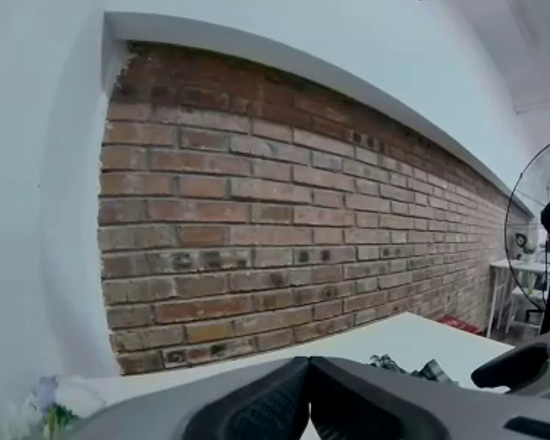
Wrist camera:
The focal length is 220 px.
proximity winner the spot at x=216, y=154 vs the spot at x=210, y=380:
the spot at x=210, y=380
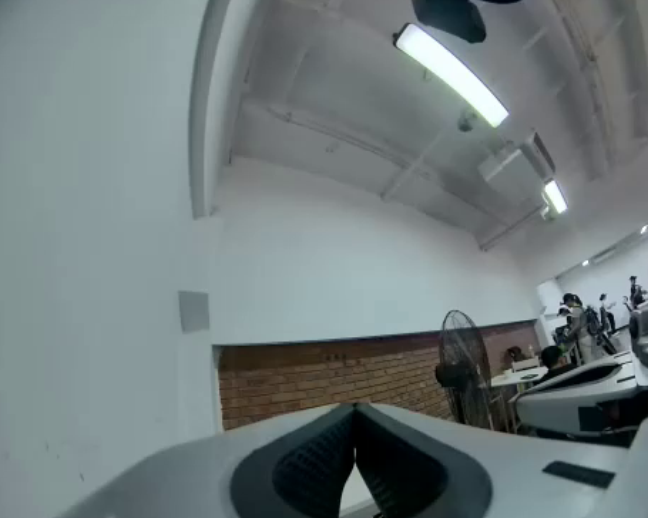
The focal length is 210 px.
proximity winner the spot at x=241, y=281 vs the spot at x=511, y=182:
the spot at x=241, y=281
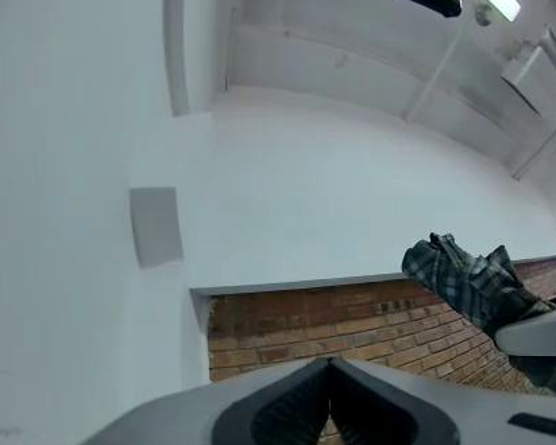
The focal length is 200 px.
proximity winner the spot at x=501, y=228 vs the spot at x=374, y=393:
the spot at x=374, y=393
